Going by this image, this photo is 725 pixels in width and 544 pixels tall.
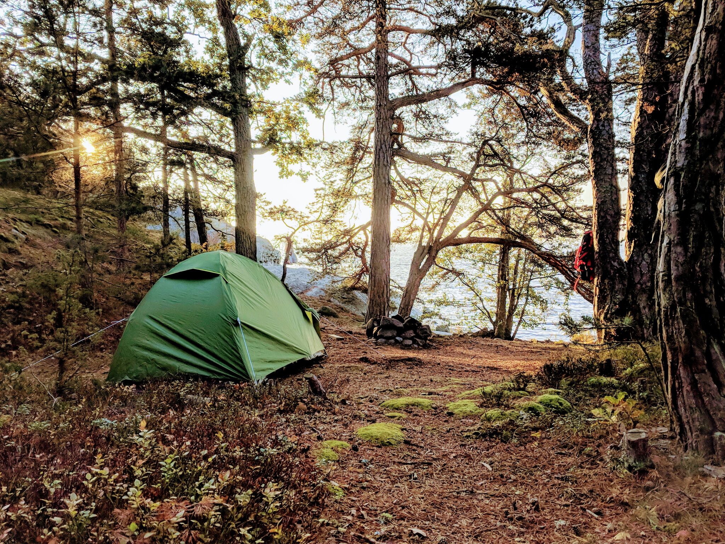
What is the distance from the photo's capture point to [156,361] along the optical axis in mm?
5969

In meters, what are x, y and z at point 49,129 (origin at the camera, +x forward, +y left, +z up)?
(7.54, 6.43, 2.92)

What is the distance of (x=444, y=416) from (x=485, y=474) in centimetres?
140

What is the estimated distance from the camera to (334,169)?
13.2m

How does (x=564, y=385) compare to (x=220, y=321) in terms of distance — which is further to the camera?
(x=220, y=321)

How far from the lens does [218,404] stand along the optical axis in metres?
4.58

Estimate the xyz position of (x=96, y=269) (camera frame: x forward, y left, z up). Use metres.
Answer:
(10.26, 7.43, 0.06)

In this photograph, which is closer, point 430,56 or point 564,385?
point 564,385

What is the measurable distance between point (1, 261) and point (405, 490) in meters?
11.0

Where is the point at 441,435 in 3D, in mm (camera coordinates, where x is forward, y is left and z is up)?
(4172, -899, -1855)

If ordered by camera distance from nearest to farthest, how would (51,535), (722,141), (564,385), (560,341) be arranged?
(51,535) → (722,141) → (564,385) → (560,341)

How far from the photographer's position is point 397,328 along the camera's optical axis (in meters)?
10.4

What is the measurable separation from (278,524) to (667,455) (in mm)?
2846

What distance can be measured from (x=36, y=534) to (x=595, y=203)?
8.35 meters

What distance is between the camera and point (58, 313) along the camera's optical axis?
7.89m

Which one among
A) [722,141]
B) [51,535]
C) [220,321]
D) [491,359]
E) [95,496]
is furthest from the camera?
[491,359]

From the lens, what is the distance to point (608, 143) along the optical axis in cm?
679

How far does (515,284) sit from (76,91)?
15.3 meters

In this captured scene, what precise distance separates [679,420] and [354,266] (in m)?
12.6

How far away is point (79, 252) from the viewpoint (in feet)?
26.0

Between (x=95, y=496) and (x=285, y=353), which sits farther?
(x=285, y=353)

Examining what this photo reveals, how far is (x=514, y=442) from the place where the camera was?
3.80 m

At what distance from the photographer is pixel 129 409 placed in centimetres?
438
